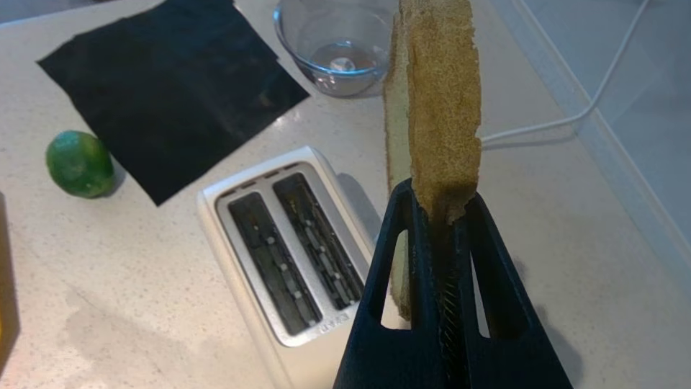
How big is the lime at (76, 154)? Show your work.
Actual span: about 7.8 cm
Edges: (68, 130), (90, 198)
Span in pixels = sqrt((90 - 68)^2 + (198 - 130)^2) = 71 px
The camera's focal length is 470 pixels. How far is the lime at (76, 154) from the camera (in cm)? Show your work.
Depth = focal length * actual span / span in pixels = 470 * 7.8 / 71 = 51.6 cm
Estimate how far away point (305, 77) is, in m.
0.63
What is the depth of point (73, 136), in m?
0.52
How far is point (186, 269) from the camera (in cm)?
52.2
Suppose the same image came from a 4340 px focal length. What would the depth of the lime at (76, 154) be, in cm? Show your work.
Depth = focal length * actual span / span in pixels = 4340 * 7.8 / 71 = 476.8 cm
